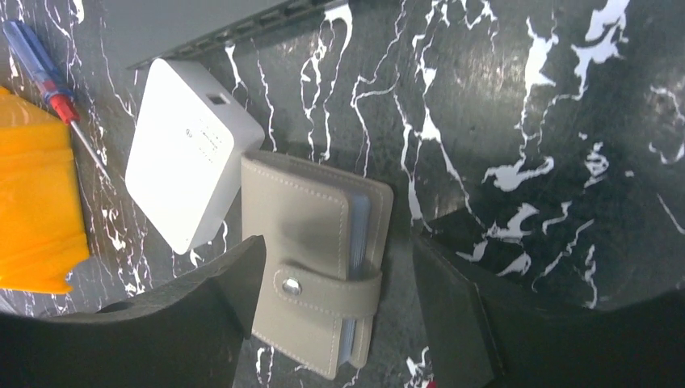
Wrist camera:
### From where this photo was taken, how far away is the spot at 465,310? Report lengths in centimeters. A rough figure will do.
I'd say 9 centimeters.

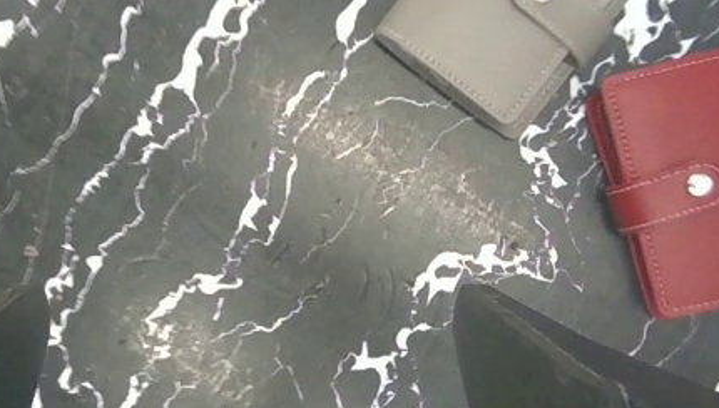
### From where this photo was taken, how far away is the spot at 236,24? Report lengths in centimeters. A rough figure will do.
I'd say 34 centimeters.

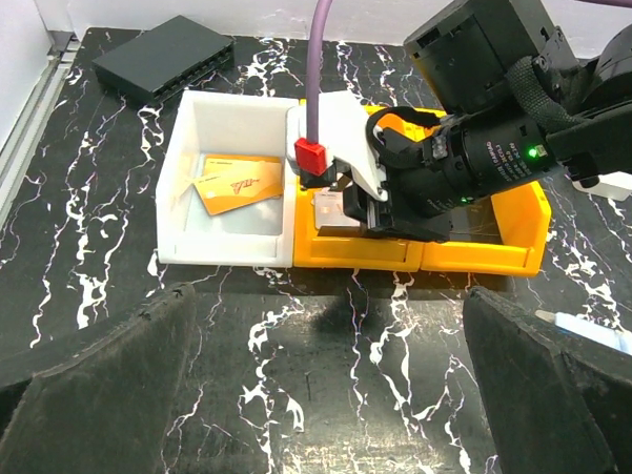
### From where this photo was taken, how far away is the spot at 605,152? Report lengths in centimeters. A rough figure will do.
I'd say 23 centimeters.

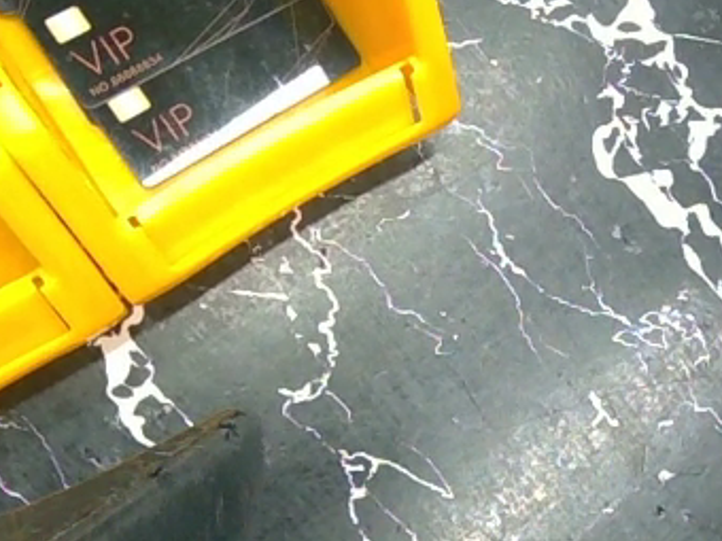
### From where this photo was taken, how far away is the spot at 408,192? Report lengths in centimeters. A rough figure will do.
I'd say 33 centimeters.

